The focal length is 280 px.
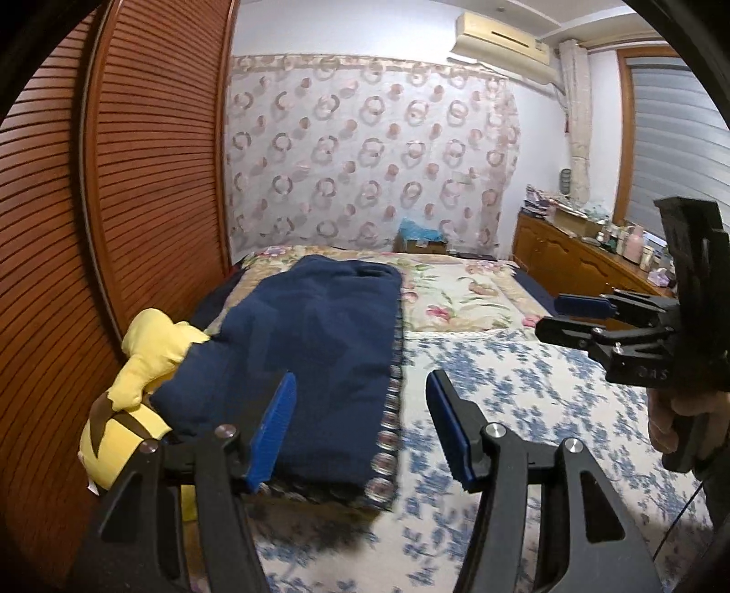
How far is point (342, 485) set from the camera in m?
0.132

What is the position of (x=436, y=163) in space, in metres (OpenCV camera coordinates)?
(0.545, -1.039, 1.853)

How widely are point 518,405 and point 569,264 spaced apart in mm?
1743

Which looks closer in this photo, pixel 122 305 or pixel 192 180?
pixel 122 305

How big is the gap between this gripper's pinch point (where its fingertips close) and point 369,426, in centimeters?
6.2

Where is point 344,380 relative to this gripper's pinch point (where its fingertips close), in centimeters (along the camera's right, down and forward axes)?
(-1.3, 2.1, 6.8)

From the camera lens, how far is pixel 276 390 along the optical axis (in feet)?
0.321

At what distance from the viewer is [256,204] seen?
74.76 inches

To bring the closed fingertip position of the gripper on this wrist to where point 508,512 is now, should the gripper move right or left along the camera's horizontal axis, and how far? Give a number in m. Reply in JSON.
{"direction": "right", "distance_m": 0.033}

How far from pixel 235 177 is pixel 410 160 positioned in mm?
1293

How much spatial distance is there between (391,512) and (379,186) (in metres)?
2.024

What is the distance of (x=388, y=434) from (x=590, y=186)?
2.427m

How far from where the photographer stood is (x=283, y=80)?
1.460m

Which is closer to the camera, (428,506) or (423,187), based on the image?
(428,506)

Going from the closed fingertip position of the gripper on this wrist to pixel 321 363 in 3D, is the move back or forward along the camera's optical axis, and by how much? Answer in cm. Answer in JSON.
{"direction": "forward", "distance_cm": 7.9}

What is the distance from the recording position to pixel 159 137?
52.8cm

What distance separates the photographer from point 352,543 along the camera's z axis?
0.152m

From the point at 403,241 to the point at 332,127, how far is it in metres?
0.982

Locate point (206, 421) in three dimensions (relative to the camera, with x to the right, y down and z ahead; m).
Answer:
(-0.103, 0.078, 0.153)

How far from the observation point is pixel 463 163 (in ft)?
6.009

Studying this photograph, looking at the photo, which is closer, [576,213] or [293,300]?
[293,300]

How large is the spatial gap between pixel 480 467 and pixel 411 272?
4.180 ft

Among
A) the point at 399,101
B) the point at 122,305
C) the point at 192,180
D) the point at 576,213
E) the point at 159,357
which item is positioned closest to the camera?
the point at 159,357

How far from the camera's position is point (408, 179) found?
1.909 meters

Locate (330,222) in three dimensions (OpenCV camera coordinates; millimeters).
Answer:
(-243, -598, 2018)

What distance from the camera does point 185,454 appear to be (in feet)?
0.206

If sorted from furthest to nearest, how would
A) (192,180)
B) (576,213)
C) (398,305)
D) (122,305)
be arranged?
(576,213) > (192,180) > (122,305) > (398,305)
